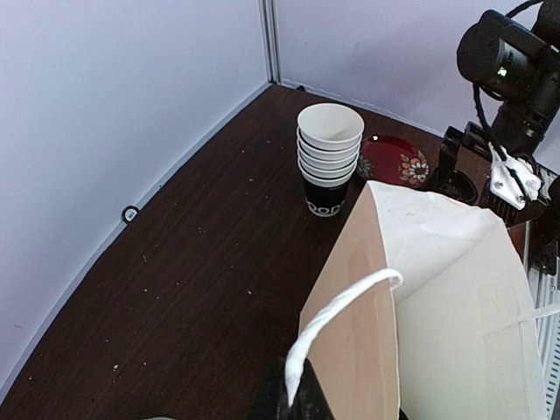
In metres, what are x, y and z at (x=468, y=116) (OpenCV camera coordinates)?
(0.433, -0.245, 0.587)

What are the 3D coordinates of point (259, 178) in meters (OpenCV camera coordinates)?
(-0.055, -0.079, 0.562)

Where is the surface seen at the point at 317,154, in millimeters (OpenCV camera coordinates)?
(38, -84, 376)

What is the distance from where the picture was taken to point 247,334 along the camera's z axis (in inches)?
15.65

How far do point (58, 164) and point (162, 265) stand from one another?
0.25 metres

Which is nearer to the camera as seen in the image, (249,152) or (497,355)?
(497,355)

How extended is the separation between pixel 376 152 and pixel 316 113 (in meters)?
0.23

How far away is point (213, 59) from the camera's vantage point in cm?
58.2

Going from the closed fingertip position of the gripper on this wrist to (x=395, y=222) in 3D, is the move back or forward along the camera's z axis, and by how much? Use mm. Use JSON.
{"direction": "forward", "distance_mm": 85}

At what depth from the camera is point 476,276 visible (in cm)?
18.3

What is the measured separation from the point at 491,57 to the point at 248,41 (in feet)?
2.06

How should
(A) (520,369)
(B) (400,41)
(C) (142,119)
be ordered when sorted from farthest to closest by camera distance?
(B) (400,41) > (C) (142,119) > (A) (520,369)

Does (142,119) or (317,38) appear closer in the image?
(142,119)

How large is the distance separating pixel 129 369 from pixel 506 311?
473mm

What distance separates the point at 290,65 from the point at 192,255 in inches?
23.28

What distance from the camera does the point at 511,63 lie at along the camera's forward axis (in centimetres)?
16.7

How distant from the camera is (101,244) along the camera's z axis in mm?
509

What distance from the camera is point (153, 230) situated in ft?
1.67

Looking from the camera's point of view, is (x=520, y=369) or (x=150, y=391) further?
(x=150, y=391)

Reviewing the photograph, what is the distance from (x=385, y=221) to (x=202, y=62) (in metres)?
0.57

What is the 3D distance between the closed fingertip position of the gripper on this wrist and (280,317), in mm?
329

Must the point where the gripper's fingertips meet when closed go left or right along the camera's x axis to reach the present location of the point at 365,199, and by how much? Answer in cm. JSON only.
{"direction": "right", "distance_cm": 4.6}

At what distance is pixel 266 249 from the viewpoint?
47.4 cm

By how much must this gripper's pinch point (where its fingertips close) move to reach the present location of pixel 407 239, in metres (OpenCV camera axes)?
(0.079, -0.039, 0.094)

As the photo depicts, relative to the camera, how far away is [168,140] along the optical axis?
577 mm

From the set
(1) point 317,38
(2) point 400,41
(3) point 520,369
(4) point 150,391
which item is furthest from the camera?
(1) point 317,38

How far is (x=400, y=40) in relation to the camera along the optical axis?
54.7 centimetres
